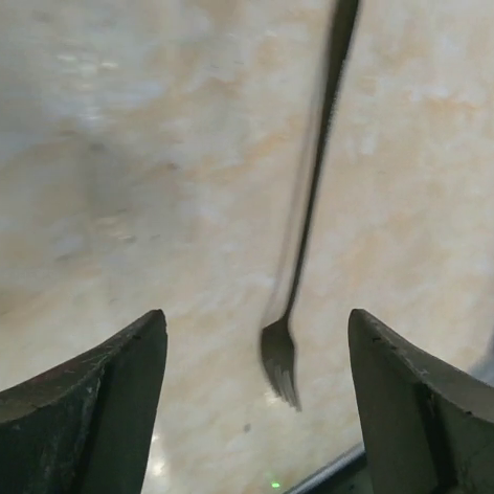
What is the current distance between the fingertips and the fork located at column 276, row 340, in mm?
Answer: 104 millimetres
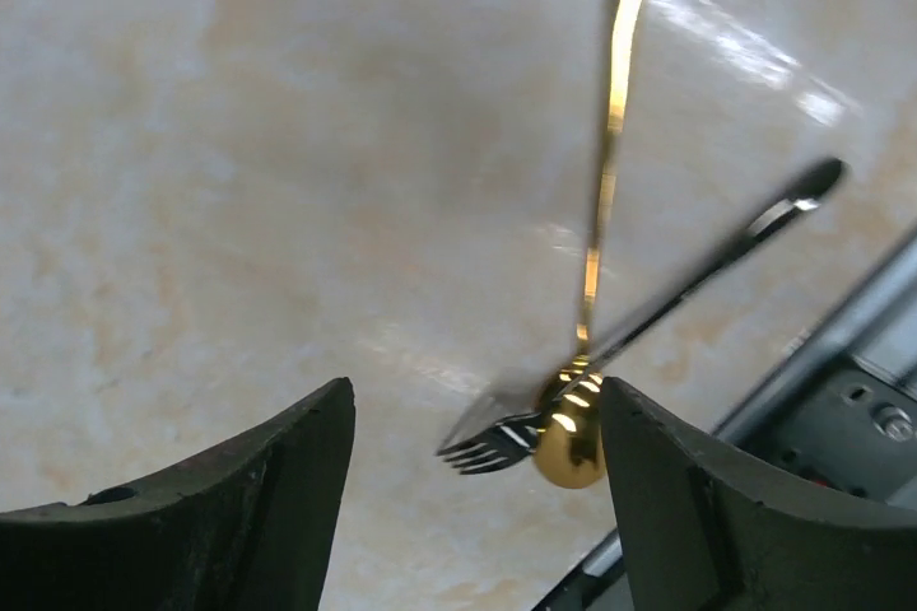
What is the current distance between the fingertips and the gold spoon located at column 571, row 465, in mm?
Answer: 117 millimetres
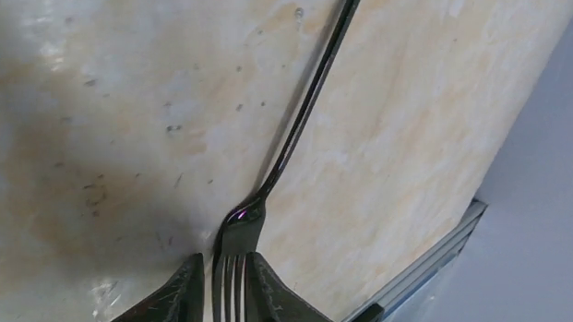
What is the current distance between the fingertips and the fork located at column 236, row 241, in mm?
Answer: 10 millimetres
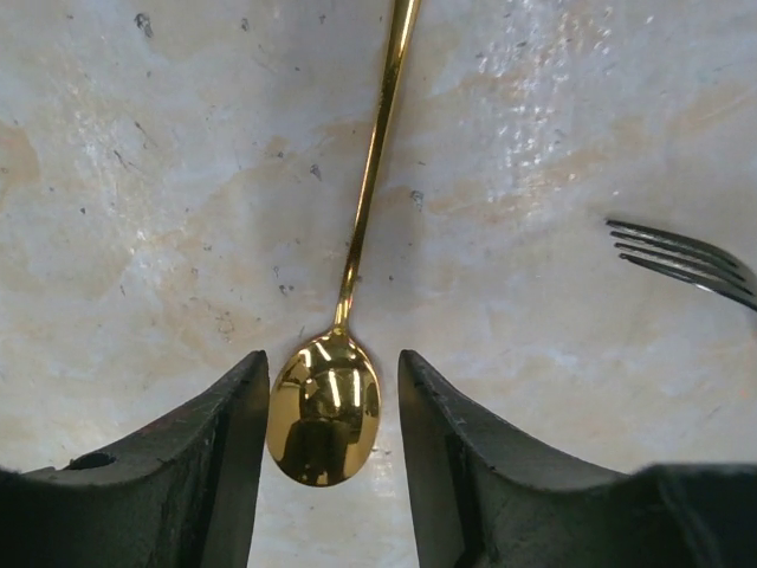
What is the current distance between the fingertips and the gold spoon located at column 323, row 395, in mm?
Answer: 29 millimetres
